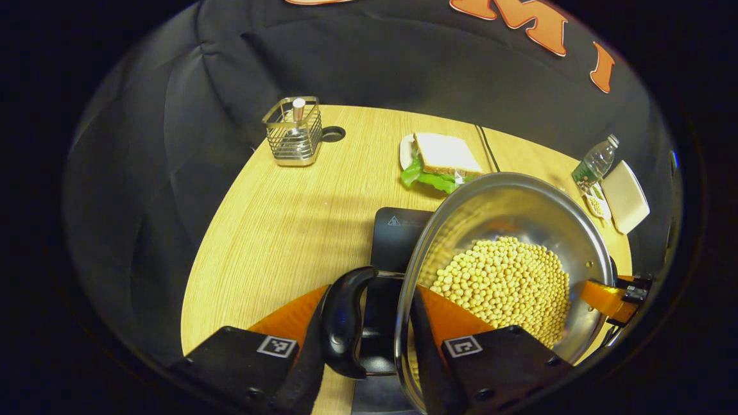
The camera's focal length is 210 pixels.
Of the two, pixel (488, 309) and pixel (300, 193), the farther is pixel (300, 193).
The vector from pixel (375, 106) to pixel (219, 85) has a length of 508 mm.
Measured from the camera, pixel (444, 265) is 186 mm away.
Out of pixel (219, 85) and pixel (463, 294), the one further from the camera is pixel (219, 85).
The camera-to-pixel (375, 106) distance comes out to 511 mm.
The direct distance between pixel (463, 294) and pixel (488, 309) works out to 35 mm.
